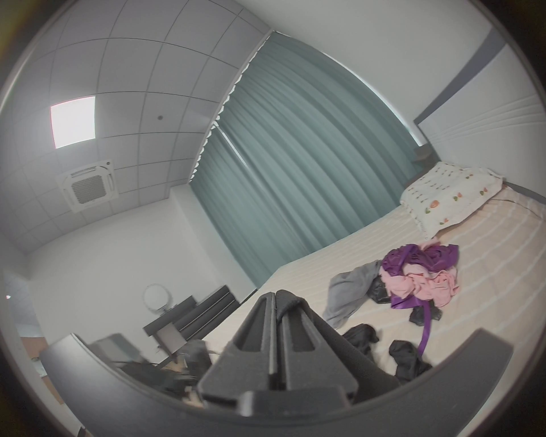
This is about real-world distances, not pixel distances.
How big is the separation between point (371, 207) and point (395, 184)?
344 millimetres

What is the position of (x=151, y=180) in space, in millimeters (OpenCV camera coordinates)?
(-2297, -722, 2254)

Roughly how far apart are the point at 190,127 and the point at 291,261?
8.712 feet

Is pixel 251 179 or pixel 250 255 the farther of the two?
pixel 250 255

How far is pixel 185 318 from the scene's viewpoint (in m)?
1.91

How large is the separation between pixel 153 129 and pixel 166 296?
9.069 ft

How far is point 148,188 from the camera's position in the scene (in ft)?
7.74

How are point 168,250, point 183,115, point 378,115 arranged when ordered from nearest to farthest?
point 378,115, point 183,115, point 168,250

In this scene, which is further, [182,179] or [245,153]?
[182,179]

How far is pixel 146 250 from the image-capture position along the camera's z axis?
2283 mm

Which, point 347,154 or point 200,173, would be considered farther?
point 200,173

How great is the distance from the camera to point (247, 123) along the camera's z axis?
1806mm

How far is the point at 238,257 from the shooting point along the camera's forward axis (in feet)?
9.86

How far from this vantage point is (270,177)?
1.90m

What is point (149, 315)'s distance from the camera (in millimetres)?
1798

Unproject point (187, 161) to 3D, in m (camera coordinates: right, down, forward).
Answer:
(-1.682, -1.144, 2.561)

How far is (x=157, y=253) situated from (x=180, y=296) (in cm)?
96.2

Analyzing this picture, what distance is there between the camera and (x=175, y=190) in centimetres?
290.1

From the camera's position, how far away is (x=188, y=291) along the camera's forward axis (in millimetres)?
2452

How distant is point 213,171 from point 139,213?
6.204ft

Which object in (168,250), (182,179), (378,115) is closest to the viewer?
(378,115)

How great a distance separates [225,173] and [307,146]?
1.46 m

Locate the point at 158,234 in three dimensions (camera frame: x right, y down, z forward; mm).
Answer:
(-2348, 321, 2576)
